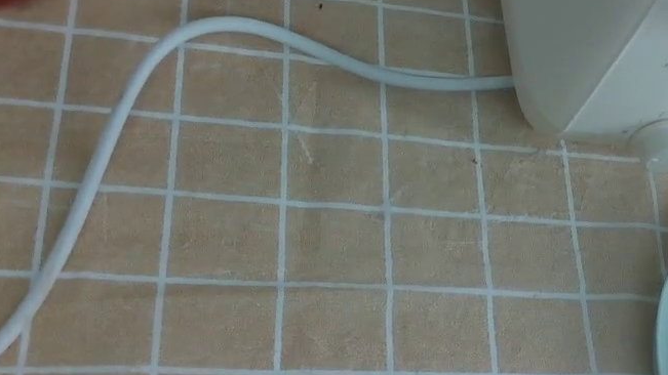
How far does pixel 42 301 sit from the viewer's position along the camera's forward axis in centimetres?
38.5

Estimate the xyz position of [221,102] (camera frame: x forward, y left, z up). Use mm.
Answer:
(444, 52, 40)

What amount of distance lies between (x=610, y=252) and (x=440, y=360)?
11.2 cm

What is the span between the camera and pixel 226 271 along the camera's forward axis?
40.9 cm

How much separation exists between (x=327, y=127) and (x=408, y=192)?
5.0cm

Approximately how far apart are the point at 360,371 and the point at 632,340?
0.459ft

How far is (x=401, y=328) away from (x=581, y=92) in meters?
0.134

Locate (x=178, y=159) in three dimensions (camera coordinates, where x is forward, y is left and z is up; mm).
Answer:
(426, 68, 13)

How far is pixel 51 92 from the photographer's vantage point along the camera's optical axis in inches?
16.66

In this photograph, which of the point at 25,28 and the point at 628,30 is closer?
the point at 628,30

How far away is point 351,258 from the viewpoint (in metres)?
0.427

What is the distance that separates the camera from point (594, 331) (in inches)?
17.30

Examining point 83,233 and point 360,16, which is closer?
point 83,233

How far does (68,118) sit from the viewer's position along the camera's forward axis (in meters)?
0.420

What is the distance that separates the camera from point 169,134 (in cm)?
43.1

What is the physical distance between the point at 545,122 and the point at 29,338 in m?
0.241

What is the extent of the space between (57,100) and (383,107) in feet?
0.487

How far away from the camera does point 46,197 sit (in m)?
0.403

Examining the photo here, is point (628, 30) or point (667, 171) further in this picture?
point (667, 171)

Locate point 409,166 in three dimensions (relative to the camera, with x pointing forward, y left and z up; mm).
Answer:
(456, -37, 10)

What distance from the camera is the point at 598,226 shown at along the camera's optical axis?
0.467m
